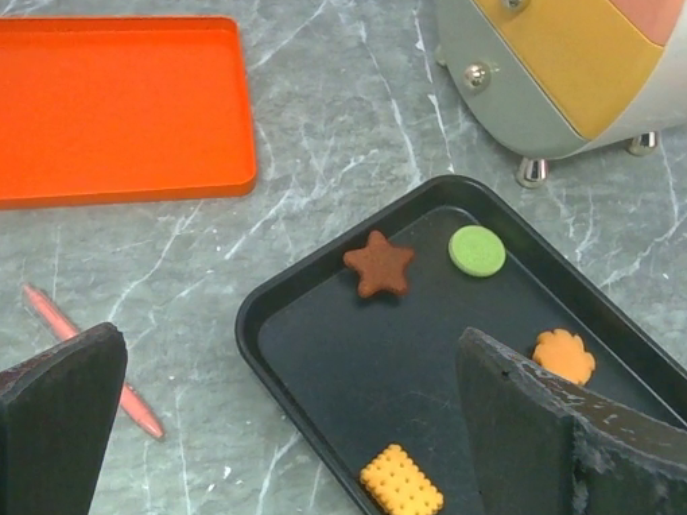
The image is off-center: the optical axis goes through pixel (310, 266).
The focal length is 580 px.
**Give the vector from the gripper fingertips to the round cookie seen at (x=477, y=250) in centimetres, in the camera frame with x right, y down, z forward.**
(13.6, -3.0, 30.4)

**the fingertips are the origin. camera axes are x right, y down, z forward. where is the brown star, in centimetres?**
(5.8, -2.3, 27.8)

